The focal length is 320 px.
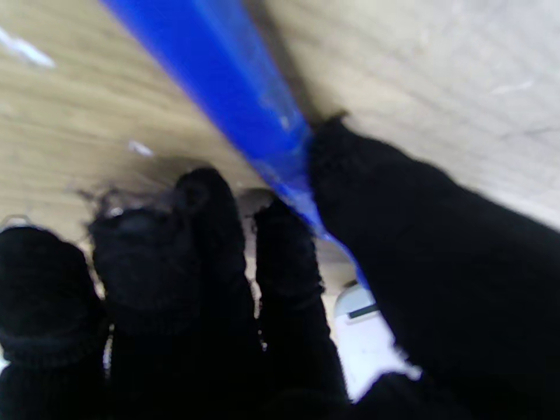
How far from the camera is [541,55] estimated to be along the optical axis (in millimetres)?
64

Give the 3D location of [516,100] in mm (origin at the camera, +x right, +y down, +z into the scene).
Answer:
(49, -23, 73)

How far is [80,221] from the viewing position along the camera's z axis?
91 mm

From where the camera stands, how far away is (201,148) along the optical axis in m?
0.073

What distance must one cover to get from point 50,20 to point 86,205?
5.5cm

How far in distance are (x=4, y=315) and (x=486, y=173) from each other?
0.129 metres

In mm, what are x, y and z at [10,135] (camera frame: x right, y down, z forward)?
(-55, -15, 58)

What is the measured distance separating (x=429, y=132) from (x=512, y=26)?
0.082 feet

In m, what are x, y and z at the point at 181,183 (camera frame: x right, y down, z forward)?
(-0.027, -0.007, 0.082)

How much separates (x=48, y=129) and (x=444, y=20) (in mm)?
73

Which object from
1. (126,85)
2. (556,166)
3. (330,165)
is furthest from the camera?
(556,166)

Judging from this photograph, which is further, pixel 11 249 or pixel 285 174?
pixel 285 174

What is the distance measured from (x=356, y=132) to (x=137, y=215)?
2.06 inches

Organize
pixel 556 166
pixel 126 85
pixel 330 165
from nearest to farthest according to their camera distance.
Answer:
pixel 126 85 < pixel 330 165 < pixel 556 166

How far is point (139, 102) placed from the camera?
0.057m

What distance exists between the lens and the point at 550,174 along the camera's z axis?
10.6 cm

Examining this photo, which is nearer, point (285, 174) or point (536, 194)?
point (285, 174)

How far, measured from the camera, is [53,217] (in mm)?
87

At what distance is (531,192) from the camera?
11.6 centimetres

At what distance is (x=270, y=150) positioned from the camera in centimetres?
7.6

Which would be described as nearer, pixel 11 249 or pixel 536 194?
pixel 11 249

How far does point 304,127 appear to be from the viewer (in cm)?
7.3
